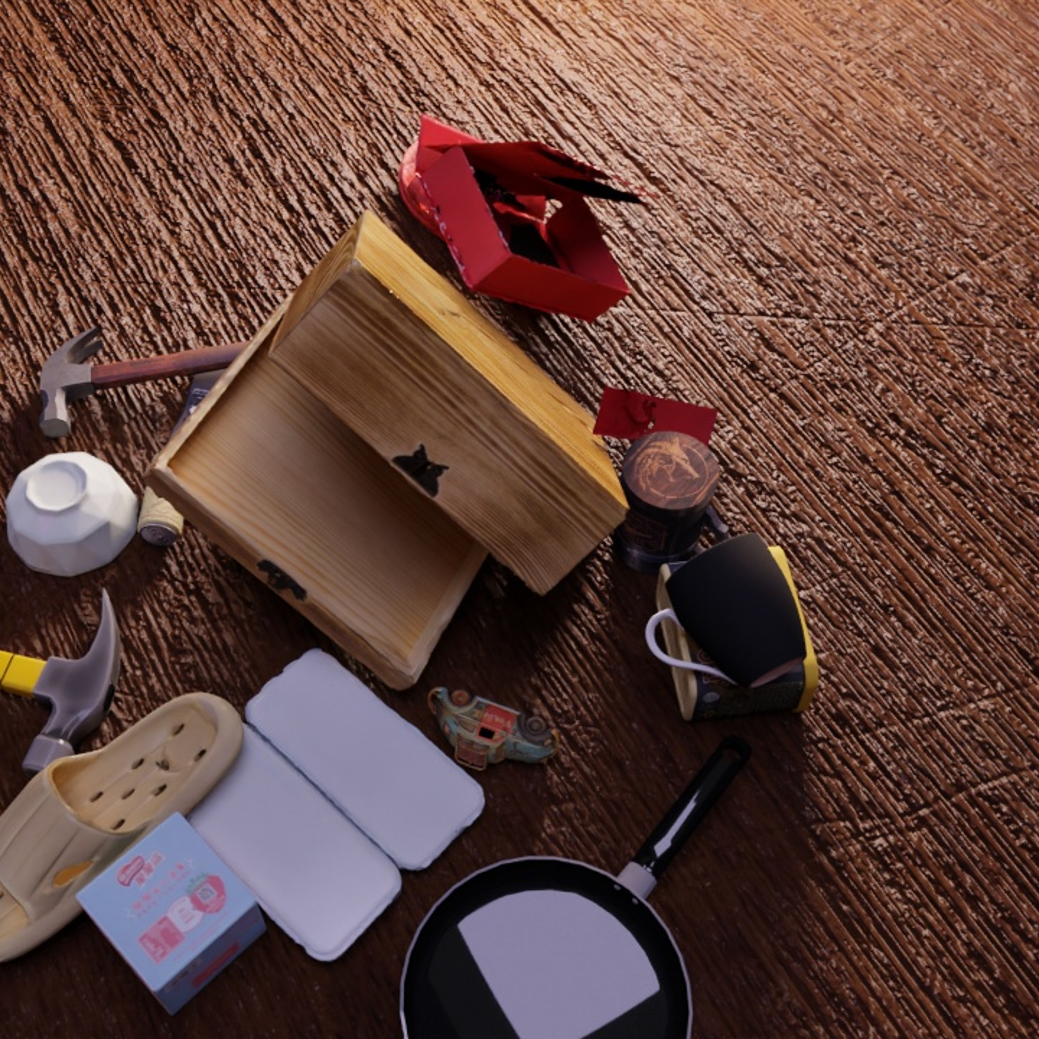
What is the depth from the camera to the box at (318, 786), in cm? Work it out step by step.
Edges: (250, 699), (423, 868)
True size across the line of sight ≈ 19.0 cm
Size in the image = √((423 − 250)² + (868 − 699)²) = 242 px
Focal length ≈ 1320 px
Distance = focal length × true size ÷ size in the image = 1320 × 19.0 ÷ 242 = 103.6 cm
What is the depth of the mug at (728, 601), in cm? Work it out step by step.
Edges: (706, 549), (777, 676)
True size across the line of sight ≈ 11.2 cm
Size in the image = √((777 − 706)² + (676 − 549)²) = 145 px
Distance = focal length × true size ÷ size in the image = 1320 × 11.2 ÷ 145 = 102.0 cm
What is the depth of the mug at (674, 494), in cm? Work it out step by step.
Edges: (654, 432), (654, 571)
True size across the line of sight ≈ 11.9 cm
Size in the image = 571 − 432 = 139 px
Distance = focal length × true size ÷ size in the image = 1320 × 11.9 ÷ 139 = 113.0 cm
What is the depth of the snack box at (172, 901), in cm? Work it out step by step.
Edges: (124, 852), (224, 969)
True size across the line of sight ≈ 11.2 cm
Size in the image = √((224 − 124)² + (969 − 852)²) = 154 px
Distance = focal length × true size ÷ size in the image = 1320 × 11.2 ÷ 154 = 96.0 cm
